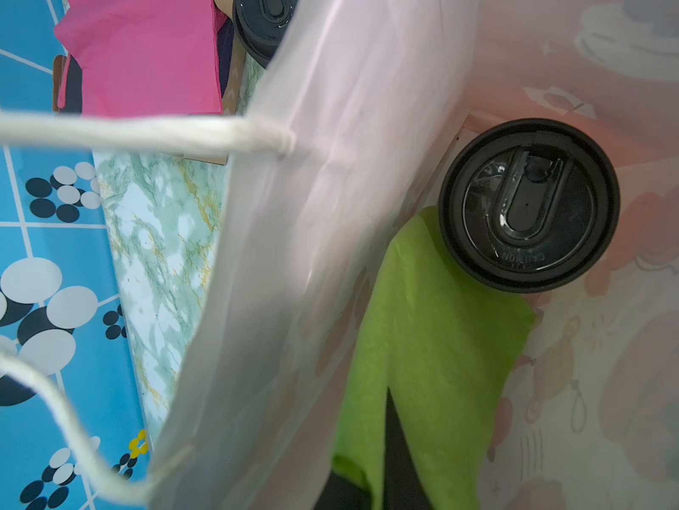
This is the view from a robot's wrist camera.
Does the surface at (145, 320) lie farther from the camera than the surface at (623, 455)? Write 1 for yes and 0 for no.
1
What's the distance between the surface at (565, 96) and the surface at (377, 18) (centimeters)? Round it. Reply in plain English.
The distance is about 12 centimeters.
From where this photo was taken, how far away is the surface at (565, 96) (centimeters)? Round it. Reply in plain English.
12 centimeters or so.
